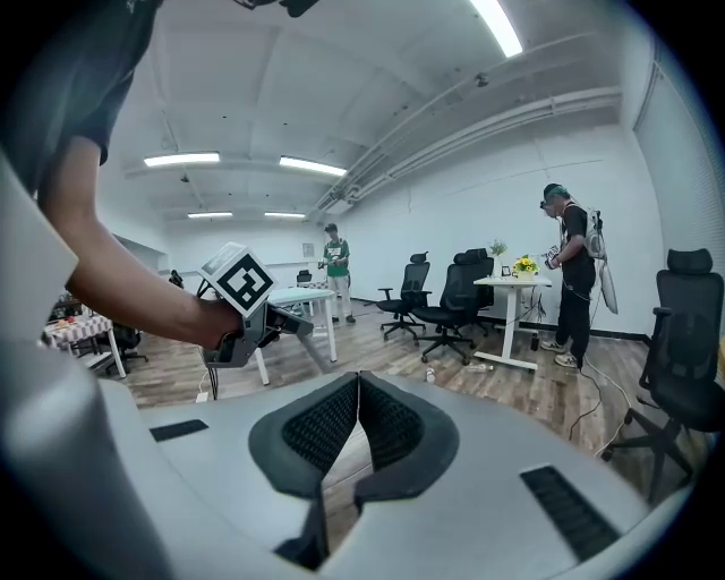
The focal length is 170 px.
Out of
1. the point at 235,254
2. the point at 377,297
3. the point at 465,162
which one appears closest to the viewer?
the point at 235,254

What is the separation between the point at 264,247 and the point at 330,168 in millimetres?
3725

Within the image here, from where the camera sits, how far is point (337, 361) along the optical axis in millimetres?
1691

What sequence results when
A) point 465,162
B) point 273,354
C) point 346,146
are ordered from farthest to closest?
point 346,146, point 465,162, point 273,354

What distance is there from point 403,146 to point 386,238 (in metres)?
2.003

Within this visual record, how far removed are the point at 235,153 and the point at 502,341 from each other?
5.374 metres

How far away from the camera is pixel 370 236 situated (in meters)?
4.340

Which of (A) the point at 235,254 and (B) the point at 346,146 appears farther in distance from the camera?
(B) the point at 346,146

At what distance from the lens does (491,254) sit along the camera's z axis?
2139mm

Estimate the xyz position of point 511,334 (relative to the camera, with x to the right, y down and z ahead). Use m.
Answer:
(1.249, 0.397, 1.121)

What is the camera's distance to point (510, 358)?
1242 millimetres

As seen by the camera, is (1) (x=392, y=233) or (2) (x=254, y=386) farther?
(1) (x=392, y=233)

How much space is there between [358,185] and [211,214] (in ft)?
13.191

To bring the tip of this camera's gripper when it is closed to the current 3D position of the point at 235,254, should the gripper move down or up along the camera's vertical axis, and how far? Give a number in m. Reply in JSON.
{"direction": "up", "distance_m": 0.093}

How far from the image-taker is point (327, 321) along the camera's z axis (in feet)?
5.433

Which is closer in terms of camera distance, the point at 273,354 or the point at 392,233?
the point at 273,354

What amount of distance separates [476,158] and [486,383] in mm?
3068

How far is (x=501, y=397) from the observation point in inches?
33.86

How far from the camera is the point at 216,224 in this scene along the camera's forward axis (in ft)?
13.874

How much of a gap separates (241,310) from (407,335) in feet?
7.311

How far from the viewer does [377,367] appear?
152.4cm

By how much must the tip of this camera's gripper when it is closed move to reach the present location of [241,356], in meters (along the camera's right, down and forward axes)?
(-0.165, 0.048, 0.102)

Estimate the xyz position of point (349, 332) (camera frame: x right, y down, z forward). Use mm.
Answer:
(-171, 687, 2521)

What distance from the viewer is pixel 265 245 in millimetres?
5179

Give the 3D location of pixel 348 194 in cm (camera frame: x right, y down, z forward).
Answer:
(-31.0, -230.9, 394.7)

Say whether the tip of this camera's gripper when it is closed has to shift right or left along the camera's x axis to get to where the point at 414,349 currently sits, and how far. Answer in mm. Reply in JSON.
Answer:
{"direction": "right", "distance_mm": 598}

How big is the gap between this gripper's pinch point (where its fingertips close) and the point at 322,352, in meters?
2.011
